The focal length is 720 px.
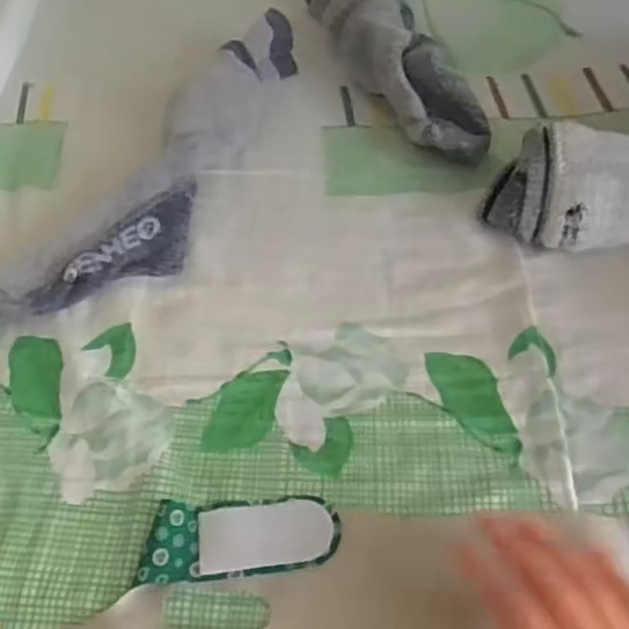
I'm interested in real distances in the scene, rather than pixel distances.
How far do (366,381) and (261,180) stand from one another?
223 mm

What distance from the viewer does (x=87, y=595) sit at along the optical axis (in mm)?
404

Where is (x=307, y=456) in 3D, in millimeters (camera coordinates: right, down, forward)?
(-5, 91, 457)

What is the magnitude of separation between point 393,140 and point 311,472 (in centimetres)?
33.0

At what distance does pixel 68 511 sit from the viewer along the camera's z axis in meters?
0.436

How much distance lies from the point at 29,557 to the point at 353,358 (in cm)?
24.3

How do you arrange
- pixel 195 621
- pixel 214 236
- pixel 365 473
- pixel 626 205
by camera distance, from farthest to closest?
pixel 214 236, pixel 626 205, pixel 365 473, pixel 195 621

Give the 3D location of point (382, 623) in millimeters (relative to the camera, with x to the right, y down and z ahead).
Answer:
(36, 165, 385)

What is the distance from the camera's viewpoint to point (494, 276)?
0.542 meters

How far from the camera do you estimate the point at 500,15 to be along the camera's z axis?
0.775 meters

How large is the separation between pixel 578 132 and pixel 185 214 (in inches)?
11.99

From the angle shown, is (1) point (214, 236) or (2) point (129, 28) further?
(2) point (129, 28)

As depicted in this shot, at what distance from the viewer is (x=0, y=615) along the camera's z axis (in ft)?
1.313

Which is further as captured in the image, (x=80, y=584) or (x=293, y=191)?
(x=293, y=191)

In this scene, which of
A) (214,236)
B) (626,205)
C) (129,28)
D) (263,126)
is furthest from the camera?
(129,28)

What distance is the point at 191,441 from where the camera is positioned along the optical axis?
0.465m

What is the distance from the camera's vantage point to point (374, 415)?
1.561 feet

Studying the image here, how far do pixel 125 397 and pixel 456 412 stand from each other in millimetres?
223

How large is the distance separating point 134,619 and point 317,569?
105 mm

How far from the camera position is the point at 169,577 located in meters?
0.406

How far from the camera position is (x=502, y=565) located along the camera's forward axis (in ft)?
1.155

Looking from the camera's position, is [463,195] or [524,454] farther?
[463,195]

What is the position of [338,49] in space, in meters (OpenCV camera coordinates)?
(0.023, -0.256, 0.694)
